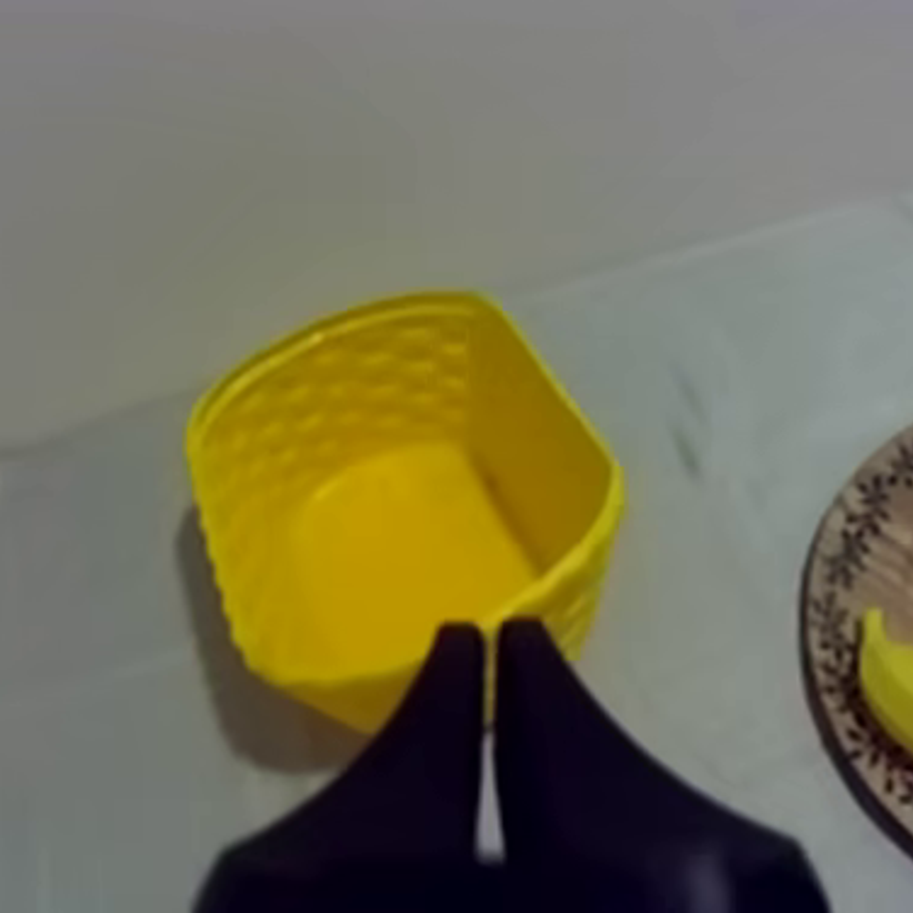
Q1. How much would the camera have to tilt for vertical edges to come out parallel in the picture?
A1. 48 deg

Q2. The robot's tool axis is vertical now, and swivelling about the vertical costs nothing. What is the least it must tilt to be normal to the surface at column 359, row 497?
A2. 6 deg

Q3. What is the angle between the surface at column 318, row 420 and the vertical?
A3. 7 deg

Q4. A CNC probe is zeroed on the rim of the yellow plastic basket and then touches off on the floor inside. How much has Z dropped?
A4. 111 mm

